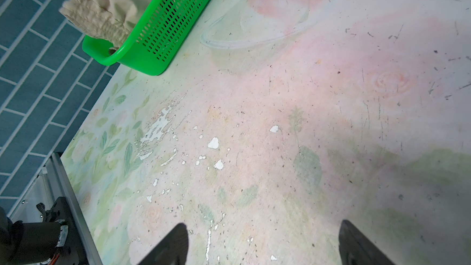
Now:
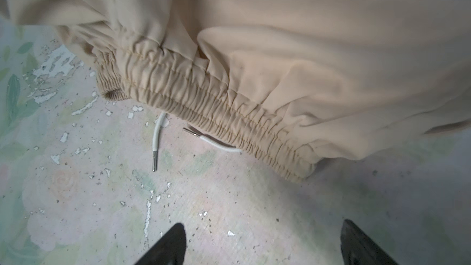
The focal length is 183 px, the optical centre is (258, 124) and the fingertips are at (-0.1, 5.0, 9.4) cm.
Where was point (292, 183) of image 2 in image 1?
[323, 210]
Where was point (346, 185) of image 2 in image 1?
[374, 210]
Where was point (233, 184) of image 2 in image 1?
[273, 213]
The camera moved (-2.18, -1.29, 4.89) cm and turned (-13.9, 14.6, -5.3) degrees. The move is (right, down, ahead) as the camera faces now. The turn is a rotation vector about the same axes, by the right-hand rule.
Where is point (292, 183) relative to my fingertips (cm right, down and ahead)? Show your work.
Match in image 1: (323, 210)
Lens distortion: small
Corrected for the turn = (323, 210) rotated by (13.9, -14.6, 5.3) degrees = (266, 160)
Parallax in x = 266 − 292 = -26 px
Pixels from centre = 266 − 258 = 8 px
Depth = (focal length × move right − pixels from centre × move ahead) ÷ parallax = (183 × (-2.18) − 8 × 4.89) ÷ (-26) = (-398.94 − 39.12) ÷ (-26) = -438.06 ÷ (-26) = 16.8 cm
Right of the camera ≈ 3.1 cm
Down from the camera ≈ 5.1 cm
Offset = (right, down, depth) − fingertips = (3.1, 5.1, 16.8) − (-0.1, 5.0, 9.4) = (3.2, 0.1, 7.4) cm
Would the fingertips close on that exact spot? no
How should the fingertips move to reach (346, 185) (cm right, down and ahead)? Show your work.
Match in image 1: (374, 210)
Lens distortion: small
Corrected for the turn = (374, 210) rotated by (13.9, -14.6, 5.3) degrees = (306, 161)
Parallax in x = 306 − 346 = -40 px
Pixels from centre = 306 − 258 = 48 px
Depth = (focal length × move right − pixels from centre × move ahead) ÷ parallax = (183 × (-2.18) − 48 × 4.89) ÷ (-40) = (-398.94 − 234.72) ÷ (-40) = -633.66 ÷ (-40) = 15.8 cm
Right of the camera ≈ 7.6 cm
Down from the camera ≈ 5.0 cm
Offset = (right, down, depth) − fingertips = (7.6, 5.0, 15.8) − (-0.1, 5.0, 9.4) = (7.7, 0.0, 6.4) cm
Would the fingertips close on that exact spot? no
